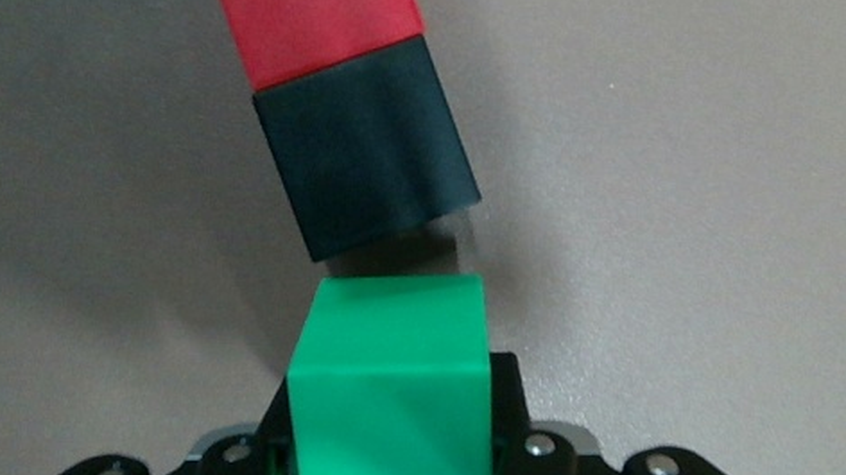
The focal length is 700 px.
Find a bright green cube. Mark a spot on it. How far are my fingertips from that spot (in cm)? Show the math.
Where the fingertips would meet: pixel (405, 389), depth ≈ 16.4 cm
Bright green cube: pixel (388, 375), depth ≈ 11.8 cm
Forward = object depth - fingertip depth = 11.8 - 16.4 = -4.6 cm
Right of the fingertips ≈ 0.0 cm
Down from the fingertips ≈ -1.9 cm
Straight-line distance = sqrt(forward^2 + right^2 + down^2) = sqrt((-4.6)^2 + 0.0^2 + (-1.9)^2) = 5.0 cm
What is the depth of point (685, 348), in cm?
17.5
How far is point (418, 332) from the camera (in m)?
0.131
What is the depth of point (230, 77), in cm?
16.3
